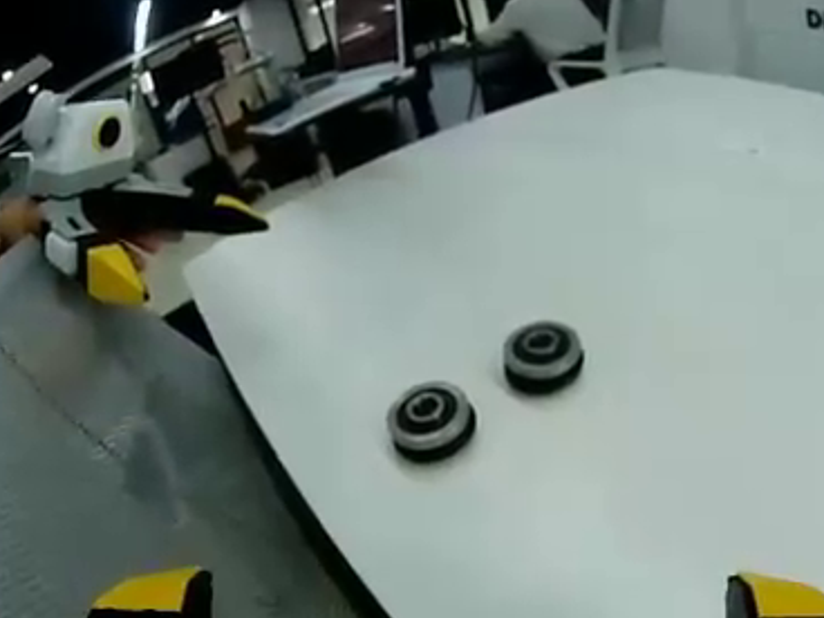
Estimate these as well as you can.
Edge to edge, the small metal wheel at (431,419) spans 0.043 m.
